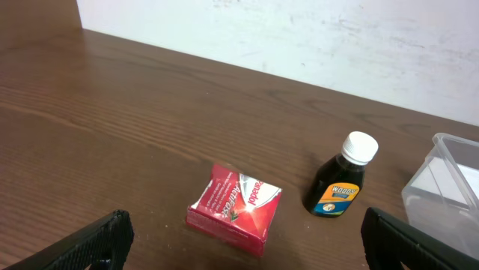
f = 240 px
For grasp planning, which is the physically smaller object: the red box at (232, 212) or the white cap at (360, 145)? the white cap
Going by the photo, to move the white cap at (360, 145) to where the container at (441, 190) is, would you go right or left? right
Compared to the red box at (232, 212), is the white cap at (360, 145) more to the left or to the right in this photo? right
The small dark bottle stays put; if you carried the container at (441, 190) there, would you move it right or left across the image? left
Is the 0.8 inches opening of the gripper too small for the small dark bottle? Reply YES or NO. YES
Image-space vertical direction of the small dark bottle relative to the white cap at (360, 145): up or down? down
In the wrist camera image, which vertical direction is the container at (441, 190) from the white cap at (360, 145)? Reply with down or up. down
